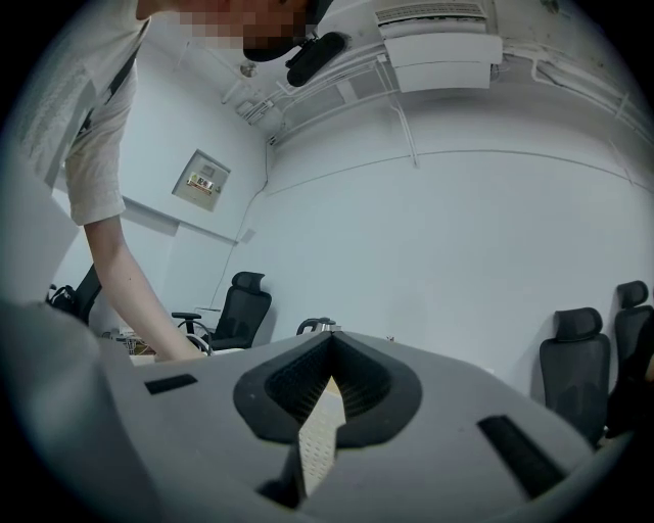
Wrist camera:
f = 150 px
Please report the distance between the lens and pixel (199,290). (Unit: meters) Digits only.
1.30
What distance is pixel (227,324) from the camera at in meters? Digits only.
1.10
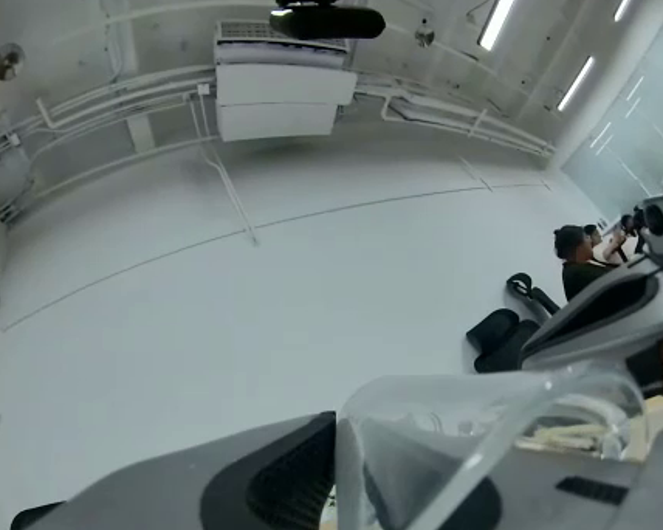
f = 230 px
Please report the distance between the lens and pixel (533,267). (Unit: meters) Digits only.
1.68
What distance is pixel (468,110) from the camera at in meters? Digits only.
2.09
